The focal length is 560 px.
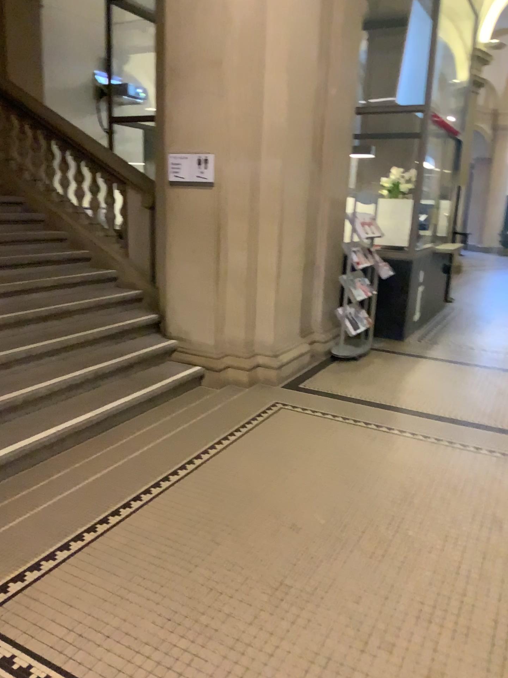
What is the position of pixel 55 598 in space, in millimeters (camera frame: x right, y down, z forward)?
(-745, 974, 2100)

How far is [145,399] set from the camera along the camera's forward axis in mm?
4003

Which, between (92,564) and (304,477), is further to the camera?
(304,477)

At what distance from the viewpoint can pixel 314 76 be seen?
4.52 metres

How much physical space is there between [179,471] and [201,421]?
2.46 ft

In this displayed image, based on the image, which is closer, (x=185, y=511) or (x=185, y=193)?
(x=185, y=511)

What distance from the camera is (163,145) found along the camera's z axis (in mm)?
4338

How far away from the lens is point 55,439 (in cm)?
329

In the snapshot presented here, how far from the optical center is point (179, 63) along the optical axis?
4179 mm

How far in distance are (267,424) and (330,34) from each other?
317cm

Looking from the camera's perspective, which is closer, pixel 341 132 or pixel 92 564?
pixel 92 564

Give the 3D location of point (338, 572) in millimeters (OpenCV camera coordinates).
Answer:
(355, 977, 2346)

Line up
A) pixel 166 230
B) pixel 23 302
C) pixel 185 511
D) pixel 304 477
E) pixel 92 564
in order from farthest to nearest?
pixel 166 230, pixel 23 302, pixel 304 477, pixel 185 511, pixel 92 564

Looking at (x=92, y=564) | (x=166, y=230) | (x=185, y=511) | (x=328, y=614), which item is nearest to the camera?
(x=328, y=614)

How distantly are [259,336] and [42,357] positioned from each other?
1729 mm

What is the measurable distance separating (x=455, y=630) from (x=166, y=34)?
13.8 ft

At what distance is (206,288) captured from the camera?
4.53 m

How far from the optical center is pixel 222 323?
462cm

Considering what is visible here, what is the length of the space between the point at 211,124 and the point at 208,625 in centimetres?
349

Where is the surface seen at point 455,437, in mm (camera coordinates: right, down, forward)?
(1366, 666, 3789)

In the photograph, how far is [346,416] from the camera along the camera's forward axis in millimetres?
4079

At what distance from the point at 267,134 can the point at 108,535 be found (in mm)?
3132

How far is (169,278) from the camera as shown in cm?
459
